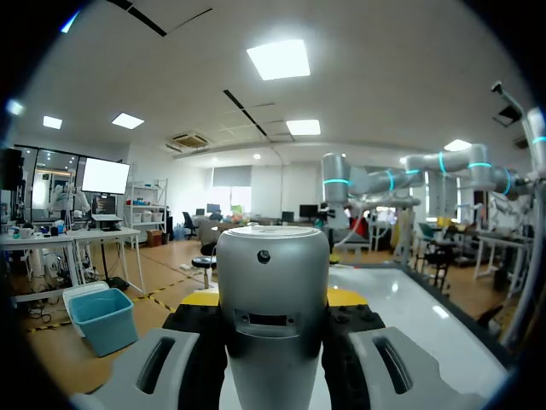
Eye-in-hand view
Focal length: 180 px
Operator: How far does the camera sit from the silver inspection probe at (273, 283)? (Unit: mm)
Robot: 65mm.
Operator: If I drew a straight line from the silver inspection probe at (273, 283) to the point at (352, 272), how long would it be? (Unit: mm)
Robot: 728mm.
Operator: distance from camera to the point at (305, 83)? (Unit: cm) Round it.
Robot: 189cm.
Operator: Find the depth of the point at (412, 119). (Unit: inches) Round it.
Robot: 84in.
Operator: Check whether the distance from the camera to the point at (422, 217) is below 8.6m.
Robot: Yes.
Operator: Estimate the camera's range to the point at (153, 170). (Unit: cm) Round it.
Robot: 402cm.
